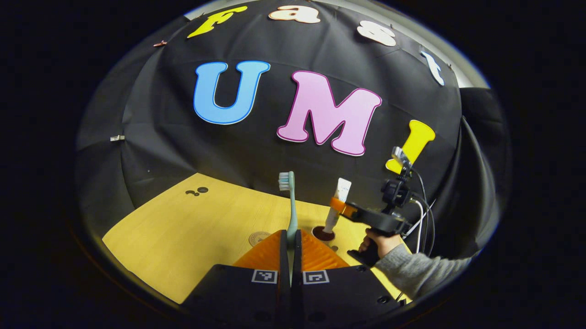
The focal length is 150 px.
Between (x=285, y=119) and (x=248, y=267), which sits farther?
(x=285, y=119)

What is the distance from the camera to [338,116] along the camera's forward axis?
19.50 inches

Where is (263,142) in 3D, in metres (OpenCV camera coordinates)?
(-0.114, -0.110, 0.566)

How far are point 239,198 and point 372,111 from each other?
0.716 meters

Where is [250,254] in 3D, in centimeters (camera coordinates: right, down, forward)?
(-3.1, 7.5, 8.9)

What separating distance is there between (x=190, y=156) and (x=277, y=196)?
0.519 m

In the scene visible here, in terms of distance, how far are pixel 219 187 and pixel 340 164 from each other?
594 mm

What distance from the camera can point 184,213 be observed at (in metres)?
0.422

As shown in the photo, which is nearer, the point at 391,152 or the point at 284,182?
the point at 284,182

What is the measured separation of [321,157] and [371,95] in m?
0.360

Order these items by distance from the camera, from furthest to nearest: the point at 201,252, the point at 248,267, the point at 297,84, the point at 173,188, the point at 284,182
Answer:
the point at 173,188 → the point at 297,84 → the point at 201,252 → the point at 284,182 → the point at 248,267

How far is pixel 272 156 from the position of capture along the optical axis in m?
0.601

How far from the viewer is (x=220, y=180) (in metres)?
0.741

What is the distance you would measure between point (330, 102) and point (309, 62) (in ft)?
0.641

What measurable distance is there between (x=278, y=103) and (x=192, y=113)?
0.388 metres

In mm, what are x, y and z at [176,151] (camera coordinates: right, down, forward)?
(-602, -88, 590)

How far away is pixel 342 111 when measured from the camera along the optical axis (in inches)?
19.05

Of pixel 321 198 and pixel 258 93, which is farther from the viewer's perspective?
pixel 321 198

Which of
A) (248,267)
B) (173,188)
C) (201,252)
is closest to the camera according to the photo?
(248,267)

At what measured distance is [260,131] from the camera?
539 mm

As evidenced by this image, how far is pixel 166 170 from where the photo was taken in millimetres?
596

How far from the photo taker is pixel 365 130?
1.685ft

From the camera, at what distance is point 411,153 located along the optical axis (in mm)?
518
